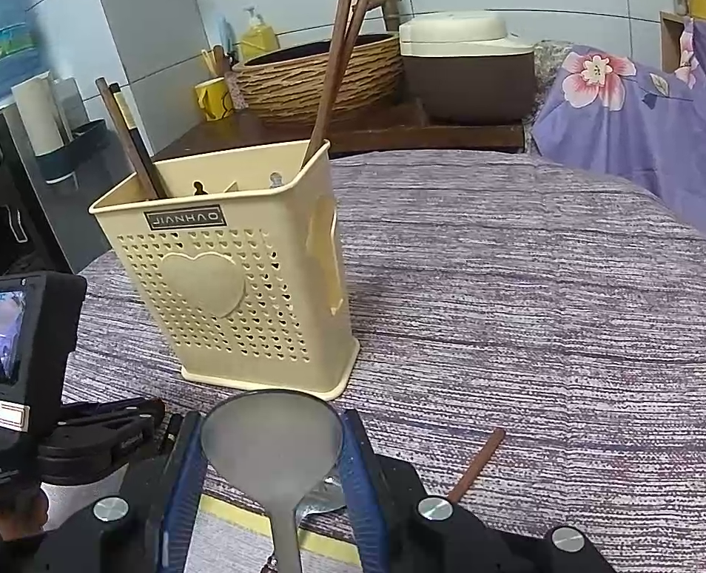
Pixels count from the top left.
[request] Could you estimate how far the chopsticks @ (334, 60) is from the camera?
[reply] The photo places the chopsticks @ (334, 60) at a depth of 231 millimeters.
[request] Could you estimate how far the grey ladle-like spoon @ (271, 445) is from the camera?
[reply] The photo places the grey ladle-like spoon @ (271, 445) at a depth of 120 millimeters.
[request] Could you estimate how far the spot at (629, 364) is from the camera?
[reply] The photo places the spot at (629, 364) at a depth of 273 millimeters.
